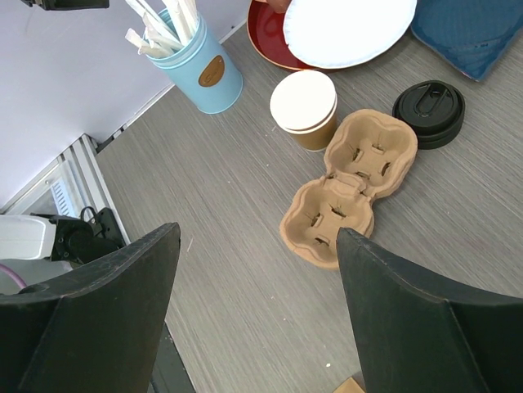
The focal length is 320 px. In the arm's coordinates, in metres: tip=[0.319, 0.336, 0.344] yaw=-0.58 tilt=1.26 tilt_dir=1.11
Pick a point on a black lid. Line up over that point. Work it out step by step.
Black lid: pixel (431, 106)
Spot straight below the gripper: (341, 289)
Gap right in the picture ~ 0.141 m
Gap up in the picture ~ 0.225 m
Picture right, in the arm's axes = (cos(yaw), sin(yaw)) = (cos(-0.58), sin(-0.58)) = (0.836, -0.548)
Picture up, in the arm's axes = (-sin(yaw), cos(yaw)) = (0.548, 0.836)
Move = gap right * picture right + gap up * picture up = 0.141 * (0.836, -0.548) + 0.225 * (0.548, 0.836) = (0.241, 0.111) m
Goal = tip + move = (0.319, 0.336) + (0.241, 0.111) = (0.560, 0.447) m
Distance to move = sqrt(0.241**2 + 0.111**2) = 0.265 m
Lined up already (within 0.02 m)? 0.265 >= 0.02, so no
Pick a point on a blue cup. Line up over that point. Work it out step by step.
Blue cup: pixel (200, 69)
Spot straight below the gripper: (341, 289)
Gap right in the picture ~ -0.178 m
Gap up in the picture ~ 0.327 m
Picture right, in the arm's axes = (cos(yaw), sin(yaw)) = (cos(-0.58), sin(-0.58)) = (0.836, -0.548)
Picture up, in the arm's axes = (-sin(yaw), cos(yaw)) = (0.548, 0.836)
Move = gap right * picture right + gap up * picture up = -0.178 * (0.836, -0.548) + 0.327 * (0.548, 0.836) = (0.030, 0.371) m
Goal = tip + move = (0.319, 0.336) + (0.030, 0.371) = (0.349, 0.707) m
Distance to move = sqrt(0.030**2 + 0.371**2) = 0.372 m
Lined up already (within 0.02 m)? 0.372 >= 0.02, so no
